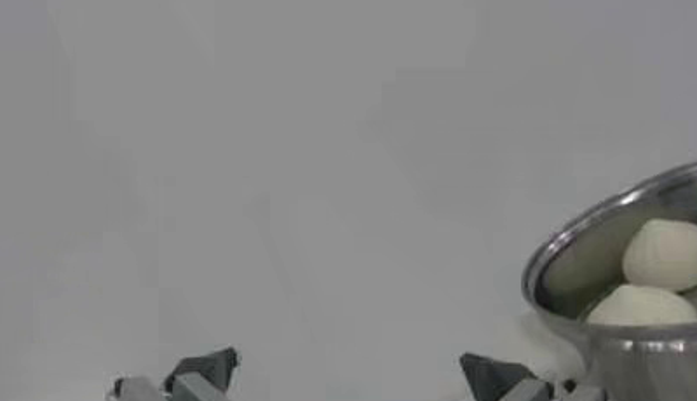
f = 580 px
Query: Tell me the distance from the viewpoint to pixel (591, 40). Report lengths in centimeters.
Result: Pixel (591, 40) sits about 70.9 cm away.
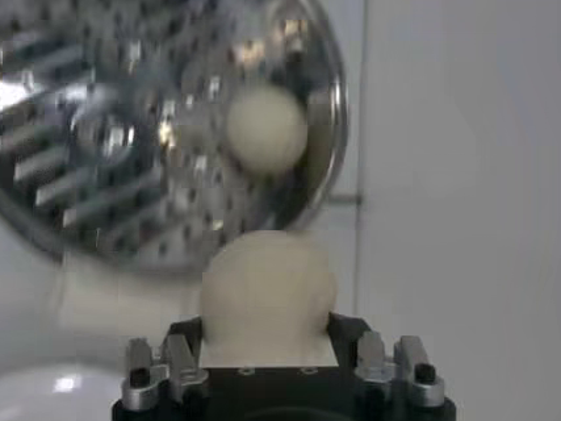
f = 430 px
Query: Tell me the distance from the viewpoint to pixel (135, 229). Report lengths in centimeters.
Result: Pixel (135, 229) sits about 34.0 cm away.
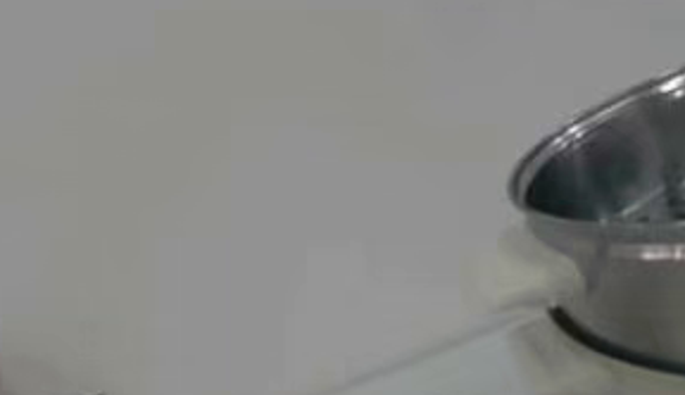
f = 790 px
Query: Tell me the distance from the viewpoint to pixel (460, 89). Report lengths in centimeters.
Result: Pixel (460, 89) sits about 74.3 cm away.
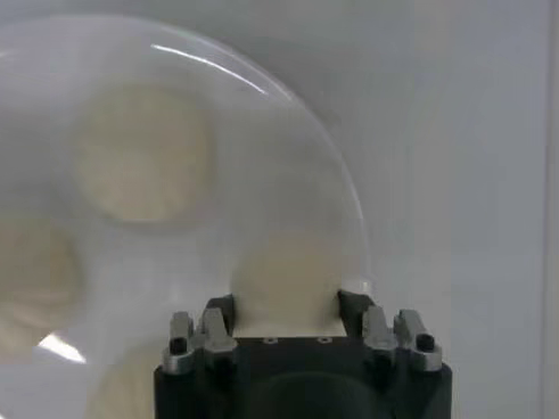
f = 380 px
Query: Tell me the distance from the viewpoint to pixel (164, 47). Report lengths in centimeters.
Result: Pixel (164, 47) sits about 21.2 cm away.
